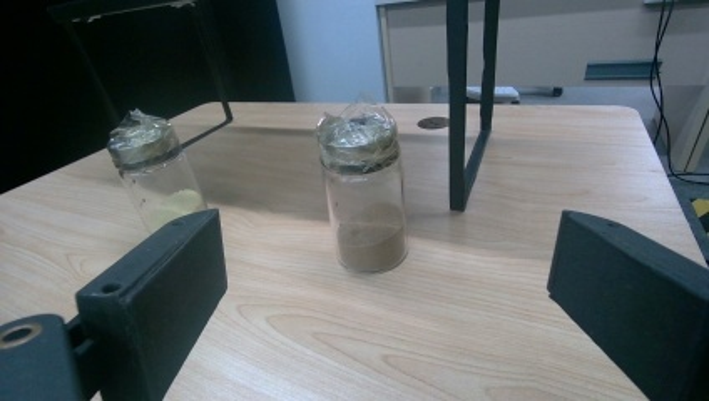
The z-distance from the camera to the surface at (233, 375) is 24.3 cm.
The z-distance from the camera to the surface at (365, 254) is 29.7 cm.
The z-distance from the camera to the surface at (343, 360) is 24.2 cm.
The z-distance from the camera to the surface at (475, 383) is 21.7 cm.
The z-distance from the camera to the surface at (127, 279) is 6.2 cm.
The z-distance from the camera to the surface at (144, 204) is 34.7 cm.
